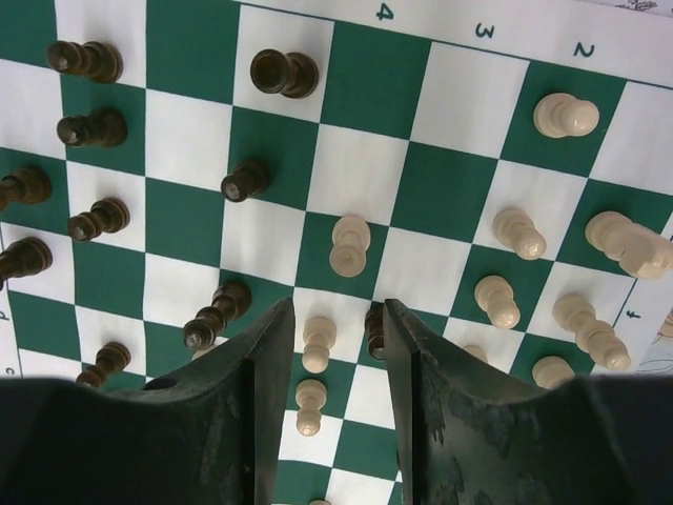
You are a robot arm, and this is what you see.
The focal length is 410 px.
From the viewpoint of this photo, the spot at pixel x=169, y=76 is 7in away.
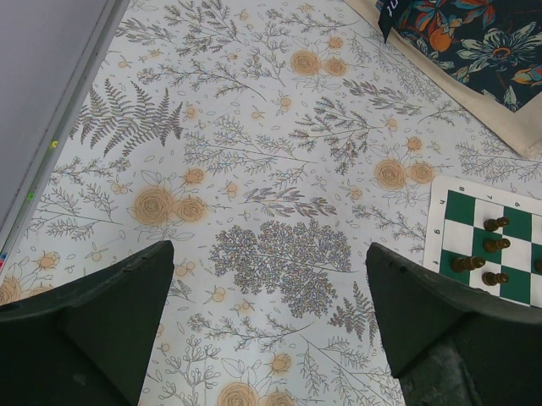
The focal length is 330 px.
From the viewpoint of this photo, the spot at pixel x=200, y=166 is 15in away.
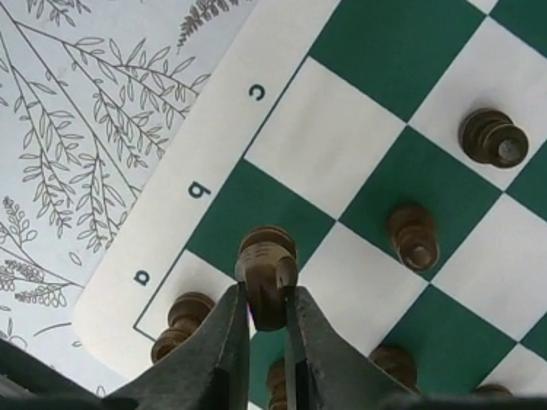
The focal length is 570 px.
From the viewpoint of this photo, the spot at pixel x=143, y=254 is 8in away.
